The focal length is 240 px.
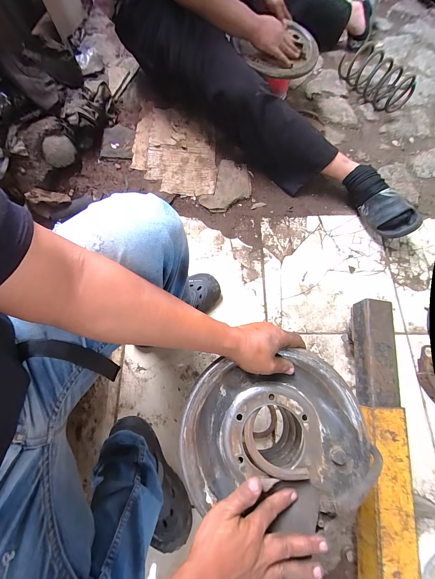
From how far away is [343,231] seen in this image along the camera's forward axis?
0.796 m

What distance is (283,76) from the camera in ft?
2.500

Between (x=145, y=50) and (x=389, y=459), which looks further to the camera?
(x=145, y=50)

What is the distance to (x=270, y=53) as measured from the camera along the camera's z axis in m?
0.760

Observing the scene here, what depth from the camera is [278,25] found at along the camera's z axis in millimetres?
669

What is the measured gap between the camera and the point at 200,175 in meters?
0.849

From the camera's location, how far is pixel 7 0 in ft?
2.433

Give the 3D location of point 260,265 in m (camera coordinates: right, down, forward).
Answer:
(0.136, -0.077, 0.769)

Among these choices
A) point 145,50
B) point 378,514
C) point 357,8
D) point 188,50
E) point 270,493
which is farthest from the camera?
point 357,8

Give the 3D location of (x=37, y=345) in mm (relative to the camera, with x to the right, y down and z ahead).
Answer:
(-220, 69, 299)

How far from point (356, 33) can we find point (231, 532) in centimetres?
164.1

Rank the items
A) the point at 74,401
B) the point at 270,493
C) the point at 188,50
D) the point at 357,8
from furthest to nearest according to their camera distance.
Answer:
the point at 357,8
the point at 188,50
the point at 74,401
the point at 270,493

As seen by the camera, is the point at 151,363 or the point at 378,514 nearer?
the point at 378,514

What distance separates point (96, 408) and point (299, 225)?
2.631 feet

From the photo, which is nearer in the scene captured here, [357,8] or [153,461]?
[153,461]

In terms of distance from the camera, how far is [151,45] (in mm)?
677

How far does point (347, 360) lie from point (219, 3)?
943mm

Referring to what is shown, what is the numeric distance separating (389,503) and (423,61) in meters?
1.595

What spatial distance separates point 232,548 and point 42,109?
1178 millimetres

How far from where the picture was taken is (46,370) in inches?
12.88

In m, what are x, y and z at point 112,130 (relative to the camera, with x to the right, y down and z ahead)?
(-0.378, -0.572, 0.880)

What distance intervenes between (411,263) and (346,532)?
2.402 feet

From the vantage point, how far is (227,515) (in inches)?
11.66
